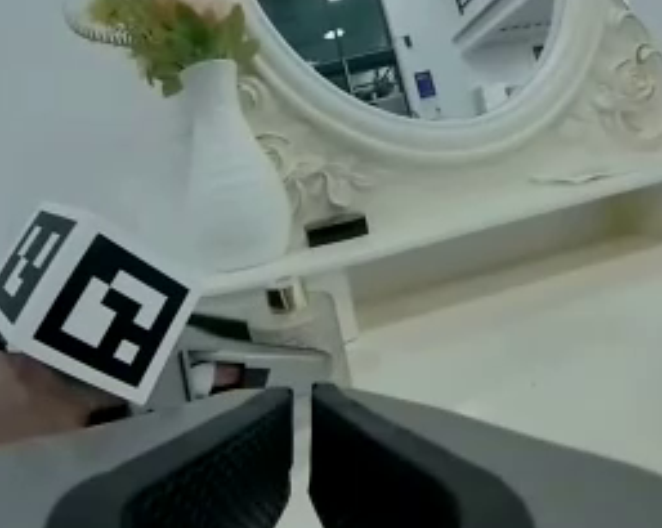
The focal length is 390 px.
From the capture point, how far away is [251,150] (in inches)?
13.48

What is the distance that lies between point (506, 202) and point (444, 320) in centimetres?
14.0

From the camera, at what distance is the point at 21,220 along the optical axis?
19.24 inches

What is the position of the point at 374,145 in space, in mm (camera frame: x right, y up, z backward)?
(51, 132, -424)

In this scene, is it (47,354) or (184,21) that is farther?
(184,21)

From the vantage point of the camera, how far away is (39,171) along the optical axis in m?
0.472

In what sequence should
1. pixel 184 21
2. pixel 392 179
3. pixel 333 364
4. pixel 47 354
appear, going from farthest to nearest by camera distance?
1. pixel 392 179
2. pixel 184 21
3. pixel 333 364
4. pixel 47 354

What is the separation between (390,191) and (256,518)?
1.306ft

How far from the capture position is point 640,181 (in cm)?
34.9

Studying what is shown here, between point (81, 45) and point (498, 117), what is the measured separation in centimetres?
57.3

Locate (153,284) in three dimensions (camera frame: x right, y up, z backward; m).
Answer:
(-0.079, -0.011, -0.164)

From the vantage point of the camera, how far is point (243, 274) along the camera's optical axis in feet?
1.145

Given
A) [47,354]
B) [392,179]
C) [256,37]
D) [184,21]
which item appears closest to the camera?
[47,354]

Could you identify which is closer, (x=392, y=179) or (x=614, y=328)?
(x=614, y=328)

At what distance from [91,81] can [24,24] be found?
16.4 centimetres

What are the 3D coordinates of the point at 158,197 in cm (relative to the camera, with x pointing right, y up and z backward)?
(-23.4, 8.6, -49.0)

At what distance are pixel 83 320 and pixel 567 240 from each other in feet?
1.684

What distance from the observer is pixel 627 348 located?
24.7cm

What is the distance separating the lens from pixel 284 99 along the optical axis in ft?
1.334

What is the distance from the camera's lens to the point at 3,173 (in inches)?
18.45

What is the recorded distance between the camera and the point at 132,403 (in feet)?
0.545

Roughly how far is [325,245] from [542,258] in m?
0.272
